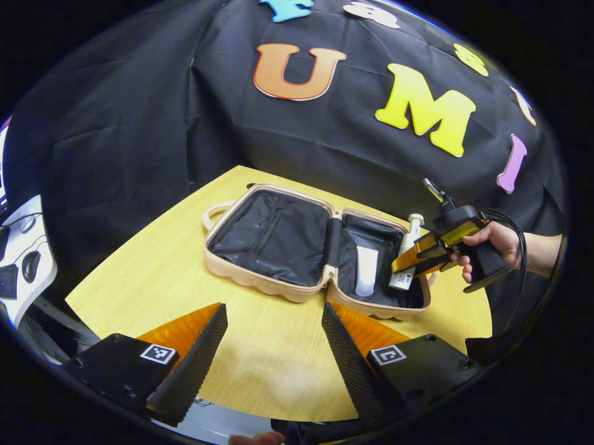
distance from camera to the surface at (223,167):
69.7 cm
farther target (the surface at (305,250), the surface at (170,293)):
The surface at (305,250)
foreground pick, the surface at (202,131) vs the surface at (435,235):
The surface at (435,235)
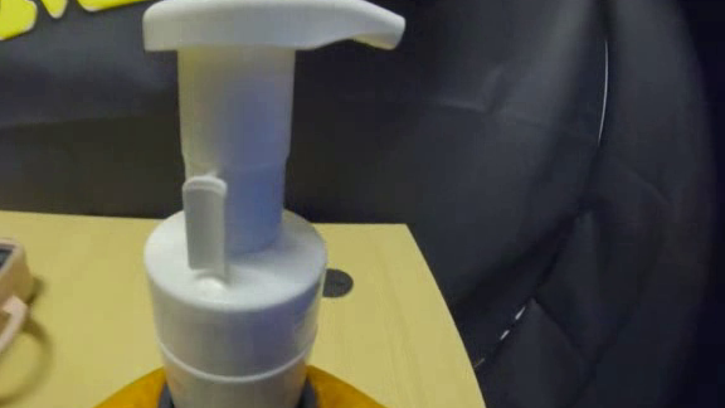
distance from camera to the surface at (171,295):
7.3 cm
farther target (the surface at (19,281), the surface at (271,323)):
The surface at (19,281)
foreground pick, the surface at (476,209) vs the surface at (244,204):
The surface at (244,204)
